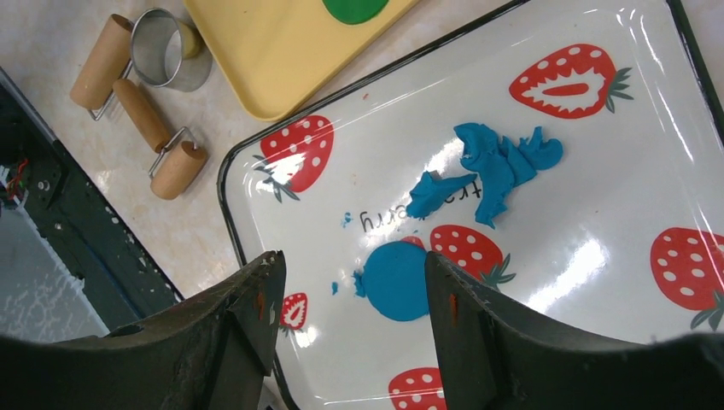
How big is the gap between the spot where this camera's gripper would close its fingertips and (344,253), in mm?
162

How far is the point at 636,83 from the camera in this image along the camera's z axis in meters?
0.221

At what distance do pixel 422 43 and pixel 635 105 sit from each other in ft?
0.475

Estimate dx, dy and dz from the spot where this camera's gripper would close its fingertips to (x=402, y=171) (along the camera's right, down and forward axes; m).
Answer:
(0.035, -0.048, 0.135)

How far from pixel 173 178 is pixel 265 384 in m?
0.219

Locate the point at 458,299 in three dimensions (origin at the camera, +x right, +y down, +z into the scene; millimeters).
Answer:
(26, 25, 100)

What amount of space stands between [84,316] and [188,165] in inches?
11.22

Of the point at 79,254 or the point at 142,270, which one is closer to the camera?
the point at 142,270

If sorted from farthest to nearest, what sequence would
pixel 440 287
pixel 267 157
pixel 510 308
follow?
pixel 267 157, pixel 440 287, pixel 510 308

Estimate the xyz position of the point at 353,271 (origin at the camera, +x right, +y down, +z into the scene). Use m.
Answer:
(-0.007, 0.053, 0.308)

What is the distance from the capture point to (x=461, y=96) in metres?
0.262

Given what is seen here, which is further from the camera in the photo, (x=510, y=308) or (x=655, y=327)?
(x=655, y=327)

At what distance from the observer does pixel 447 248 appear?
27.5cm

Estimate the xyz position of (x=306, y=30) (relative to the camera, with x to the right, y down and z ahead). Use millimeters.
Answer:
(-47, -148, 306)

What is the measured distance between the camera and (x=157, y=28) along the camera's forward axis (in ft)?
1.155

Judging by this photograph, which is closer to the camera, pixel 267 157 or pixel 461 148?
pixel 461 148

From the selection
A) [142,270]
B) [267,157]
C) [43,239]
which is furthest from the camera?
[43,239]

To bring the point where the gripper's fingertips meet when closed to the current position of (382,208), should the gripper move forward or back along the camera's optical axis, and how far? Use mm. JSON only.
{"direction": "forward", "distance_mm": 144}

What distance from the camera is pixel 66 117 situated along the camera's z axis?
0.453 meters

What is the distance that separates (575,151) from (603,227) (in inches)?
2.04

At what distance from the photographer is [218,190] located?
337 mm

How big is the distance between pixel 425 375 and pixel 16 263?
586mm

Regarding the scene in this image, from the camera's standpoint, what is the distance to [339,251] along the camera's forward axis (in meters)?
0.312

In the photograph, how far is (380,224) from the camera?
29.5cm

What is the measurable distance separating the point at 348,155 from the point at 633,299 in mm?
220

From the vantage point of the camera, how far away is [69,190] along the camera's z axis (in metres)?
0.460

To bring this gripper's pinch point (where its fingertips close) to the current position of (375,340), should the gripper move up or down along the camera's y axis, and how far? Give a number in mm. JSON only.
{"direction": "down", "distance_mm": 90}
